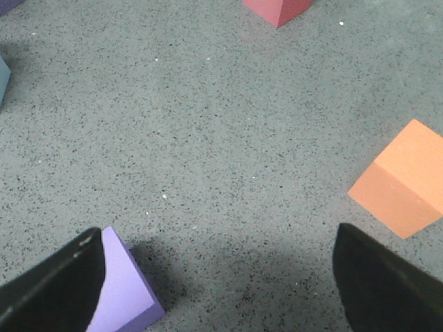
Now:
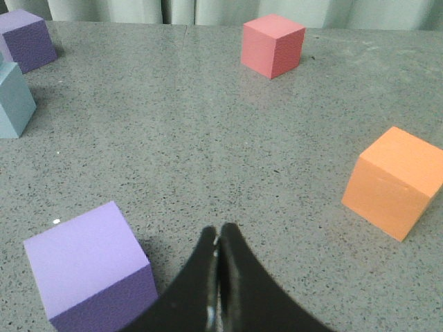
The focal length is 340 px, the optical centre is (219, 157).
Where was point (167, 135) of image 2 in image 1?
[161, 110]
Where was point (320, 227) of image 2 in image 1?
[323, 223]
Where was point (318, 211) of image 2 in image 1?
[322, 204]
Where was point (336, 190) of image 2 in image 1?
[342, 178]
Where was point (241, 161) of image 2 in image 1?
[243, 143]
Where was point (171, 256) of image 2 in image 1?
[173, 259]
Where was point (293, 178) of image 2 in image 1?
[298, 164]
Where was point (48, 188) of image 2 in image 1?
[38, 180]
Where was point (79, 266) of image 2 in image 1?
hidden
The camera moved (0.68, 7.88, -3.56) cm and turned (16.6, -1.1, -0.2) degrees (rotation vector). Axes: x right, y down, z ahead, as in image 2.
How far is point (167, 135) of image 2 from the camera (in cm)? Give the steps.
In image 1: (161, 110)
Lens distortion: small
Without the rotation = (161, 110) rotated by (-16.6, 1.1, 0.2) degrees = (168, 209)
Shift in y = 209 - 135 = 74 px
Pixels from centre = 209 - 157 = 52 px
Depth = (focal length * move down - pixels from centre * move ahead) / shift = (340 * 7.88 - 52 * (-3.56)) / 74 = (2679.2 - (-185.12)) / 74 = 2864.32 / 74 = 38.7 cm
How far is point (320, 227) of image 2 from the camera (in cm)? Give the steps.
In image 1: (323, 223)
Lens distortion: small
Without the rotation = (323, 223) rotated by (-16.6, 1.1, 0.2) degrees = (341, 336)
Shift in y = 336 - 227 = 109 px
Pixels from centre = 336 - 157 = 179 px
Depth = (focal length * move down - pixels from centre * move ahead) / shift = (340 * 7.88 - 179 * (-3.56)) / 109 = (2679.2 - (-637.24)) / 109 = 3316.44 / 109 = 30.4 cm
